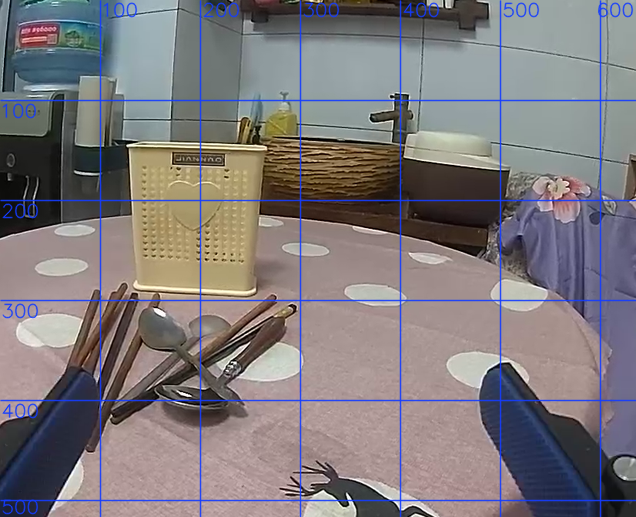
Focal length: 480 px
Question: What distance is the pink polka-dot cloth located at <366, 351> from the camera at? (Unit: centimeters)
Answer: Roughly 40.0 centimetres from the viewpoint.

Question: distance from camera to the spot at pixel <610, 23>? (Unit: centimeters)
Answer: Depth: 113.8 centimetres.

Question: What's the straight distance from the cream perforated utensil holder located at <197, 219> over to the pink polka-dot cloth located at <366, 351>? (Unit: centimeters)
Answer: The distance is about 21.6 centimetres.

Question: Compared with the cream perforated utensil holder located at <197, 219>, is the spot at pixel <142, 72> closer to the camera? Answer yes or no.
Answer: No

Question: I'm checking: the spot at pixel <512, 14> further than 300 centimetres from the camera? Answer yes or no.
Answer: No

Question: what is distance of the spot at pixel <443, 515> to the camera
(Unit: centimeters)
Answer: 21.3 centimetres from the camera.

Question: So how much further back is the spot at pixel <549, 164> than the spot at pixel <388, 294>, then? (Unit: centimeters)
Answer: 77.5 centimetres farther.

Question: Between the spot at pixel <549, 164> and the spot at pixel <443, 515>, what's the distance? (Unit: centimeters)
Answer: 134.4 centimetres or so.

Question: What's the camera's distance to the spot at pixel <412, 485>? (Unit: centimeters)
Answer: About 23.8 centimetres from the camera.

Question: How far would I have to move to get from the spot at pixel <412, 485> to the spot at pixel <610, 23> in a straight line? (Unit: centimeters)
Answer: 151.0 centimetres

